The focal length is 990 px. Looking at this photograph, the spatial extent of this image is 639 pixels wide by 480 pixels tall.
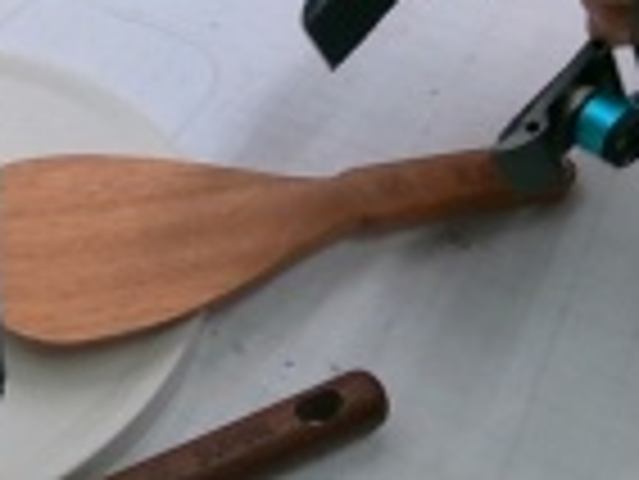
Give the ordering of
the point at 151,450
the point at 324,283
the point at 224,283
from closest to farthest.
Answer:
the point at 151,450, the point at 224,283, the point at 324,283

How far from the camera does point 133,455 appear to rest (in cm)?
27.5

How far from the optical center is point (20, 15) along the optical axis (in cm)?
40.8

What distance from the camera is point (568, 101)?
249 mm

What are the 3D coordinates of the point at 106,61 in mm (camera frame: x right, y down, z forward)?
(-88, -73, 394)

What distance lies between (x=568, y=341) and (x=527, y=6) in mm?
198

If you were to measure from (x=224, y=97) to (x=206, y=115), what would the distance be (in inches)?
0.54

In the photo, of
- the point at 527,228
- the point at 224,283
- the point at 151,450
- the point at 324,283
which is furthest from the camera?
the point at 527,228

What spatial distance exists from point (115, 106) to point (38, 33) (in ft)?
0.230

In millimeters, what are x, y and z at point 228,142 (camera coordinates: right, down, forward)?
(-35, -37, 369)

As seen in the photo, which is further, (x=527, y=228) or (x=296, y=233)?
(x=527, y=228)

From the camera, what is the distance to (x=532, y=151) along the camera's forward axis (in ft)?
0.817

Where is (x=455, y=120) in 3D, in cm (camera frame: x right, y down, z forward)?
(5.3, -4.8, 39.6)

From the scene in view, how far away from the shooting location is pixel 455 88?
410 millimetres

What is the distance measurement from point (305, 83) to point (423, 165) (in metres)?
0.073

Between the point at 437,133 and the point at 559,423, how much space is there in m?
0.132

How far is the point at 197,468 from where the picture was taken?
0.257 m

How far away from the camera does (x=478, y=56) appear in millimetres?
428

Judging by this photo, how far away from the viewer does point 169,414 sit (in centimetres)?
28.4

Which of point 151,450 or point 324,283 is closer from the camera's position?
point 151,450

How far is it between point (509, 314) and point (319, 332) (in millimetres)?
64

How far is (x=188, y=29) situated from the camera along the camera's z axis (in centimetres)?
41.6
